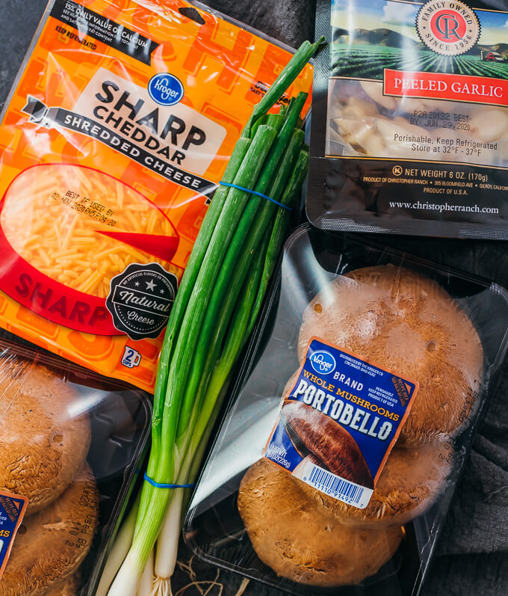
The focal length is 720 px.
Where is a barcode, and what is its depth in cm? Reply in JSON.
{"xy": [335, 484], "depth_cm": 40.0}
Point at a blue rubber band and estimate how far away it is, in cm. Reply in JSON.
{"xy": [255, 193], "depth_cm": 42.3}
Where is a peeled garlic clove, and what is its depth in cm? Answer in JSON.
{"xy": [359, 108], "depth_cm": 40.6}
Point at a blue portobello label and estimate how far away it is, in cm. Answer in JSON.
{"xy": [340, 422], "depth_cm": 40.3}
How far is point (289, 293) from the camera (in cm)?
43.6
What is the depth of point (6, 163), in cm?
44.8
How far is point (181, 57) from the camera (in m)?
0.456
